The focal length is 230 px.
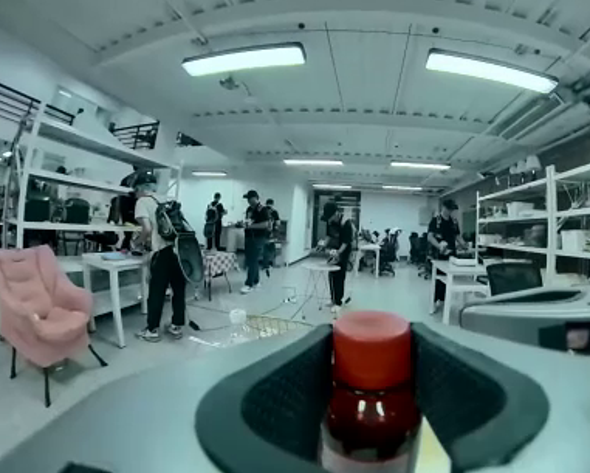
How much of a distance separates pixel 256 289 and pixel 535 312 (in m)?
4.343

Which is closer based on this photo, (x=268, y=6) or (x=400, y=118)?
(x=268, y=6)

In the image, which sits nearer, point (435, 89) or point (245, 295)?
point (435, 89)

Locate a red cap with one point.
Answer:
(372, 352)

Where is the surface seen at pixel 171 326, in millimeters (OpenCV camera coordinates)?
(-1286, 909, 2357)

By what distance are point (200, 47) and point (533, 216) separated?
172.80 inches

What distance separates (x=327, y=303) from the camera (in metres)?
3.546

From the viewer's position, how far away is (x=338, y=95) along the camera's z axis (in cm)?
273.7

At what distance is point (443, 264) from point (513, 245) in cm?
114.7

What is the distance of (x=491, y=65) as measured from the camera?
3.636ft

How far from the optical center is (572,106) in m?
1.139

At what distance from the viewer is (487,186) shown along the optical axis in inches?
146.27

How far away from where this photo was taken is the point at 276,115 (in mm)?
3513

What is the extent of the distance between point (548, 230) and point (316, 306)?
3.228 meters

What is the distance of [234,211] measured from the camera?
567.3 cm

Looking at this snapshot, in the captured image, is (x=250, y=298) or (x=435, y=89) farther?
(x=250, y=298)

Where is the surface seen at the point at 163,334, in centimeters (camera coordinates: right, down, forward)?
(-140.2, 101.1, 238.4)

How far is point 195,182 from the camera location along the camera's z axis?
19.506 feet
